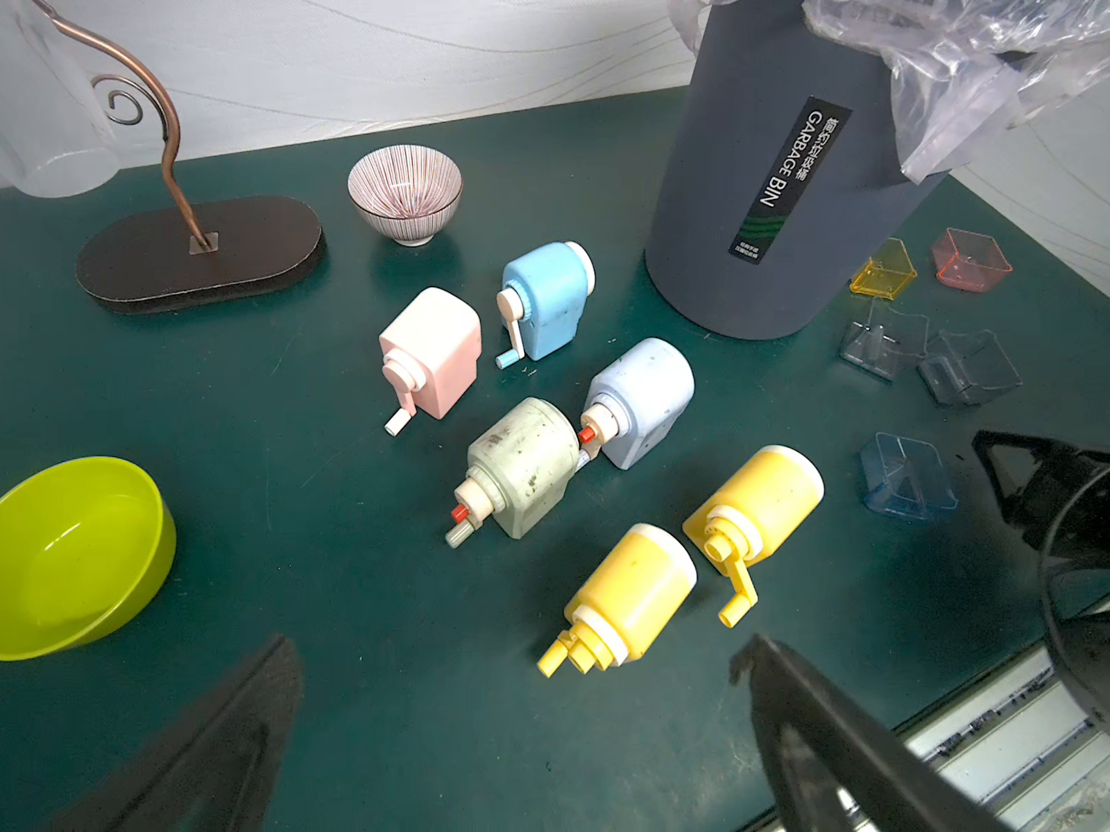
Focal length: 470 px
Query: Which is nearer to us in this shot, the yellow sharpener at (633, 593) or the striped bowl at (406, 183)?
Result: yellow sharpener
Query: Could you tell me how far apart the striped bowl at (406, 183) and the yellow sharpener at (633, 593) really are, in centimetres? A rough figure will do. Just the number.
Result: 45
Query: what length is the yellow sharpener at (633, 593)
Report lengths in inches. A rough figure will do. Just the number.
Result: 3
